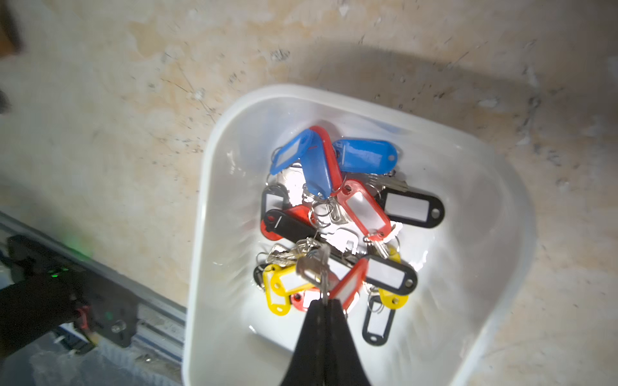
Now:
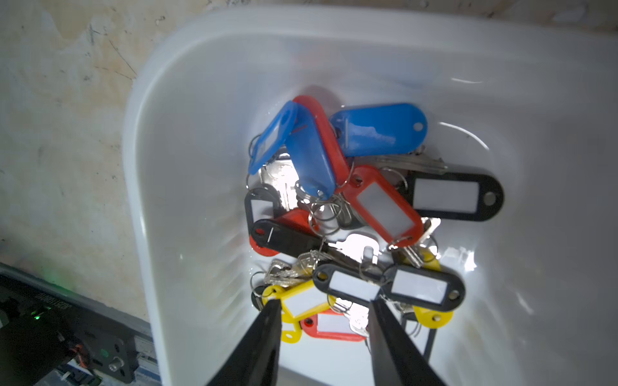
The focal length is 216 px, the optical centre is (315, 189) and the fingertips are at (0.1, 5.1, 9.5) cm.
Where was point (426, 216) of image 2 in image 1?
[393, 220]
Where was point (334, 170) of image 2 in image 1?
[332, 179]
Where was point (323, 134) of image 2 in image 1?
[328, 153]
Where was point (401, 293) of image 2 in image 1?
[371, 278]
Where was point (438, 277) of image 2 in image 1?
[399, 267]
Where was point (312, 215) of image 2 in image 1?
[312, 211]
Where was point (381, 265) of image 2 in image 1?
[358, 255]
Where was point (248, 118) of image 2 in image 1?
[275, 135]
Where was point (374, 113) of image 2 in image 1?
[363, 144]
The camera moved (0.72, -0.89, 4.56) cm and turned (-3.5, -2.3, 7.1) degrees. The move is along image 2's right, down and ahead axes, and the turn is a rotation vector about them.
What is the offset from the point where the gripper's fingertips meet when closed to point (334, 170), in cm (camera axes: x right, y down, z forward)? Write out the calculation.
In image 1: (332, 179)
Lens distortion: small
Corrected for the turn = (332, 179) rotated by (3.5, 2.3, -7.1) degrees = (339, 163)
Parallax in y = 163 - 170 = -7 px, too small to triangulate
Depth: about 10.5 cm
Right of the camera = (x - centre x) * depth / focal length = (334 - 315) * 10.5 / 216 = 0.9 cm
Down from the camera = (y - centre y) * depth / focal length = (170 - 189) * 10.5 / 216 = -0.9 cm
Offset = (right, down, depth) - fingertips = (0.9, -0.9, 10.5) - (0.1, 5.1, 9.5) = (0.8, -6.0, 1.0) cm
Between the fingers? no
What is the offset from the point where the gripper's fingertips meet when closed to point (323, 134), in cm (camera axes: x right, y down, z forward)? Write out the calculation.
In image 1: (328, 153)
Lens distortion: small
Corrected for the turn = (328, 153) rotated by (3.5, 2.3, -7.1) degrees = (331, 137)
Parallax in x = 331 - 323 = 8 px, too small to triangulate
Depth: about 10.1 cm
Right of the camera: about 0.4 cm
Down from the camera: about -2.4 cm
Offset = (right, down, depth) - fingertips = (0.4, -2.4, 10.1) - (0.1, 5.1, 9.5) = (0.3, -7.5, 0.6) cm
Between the fingers? no
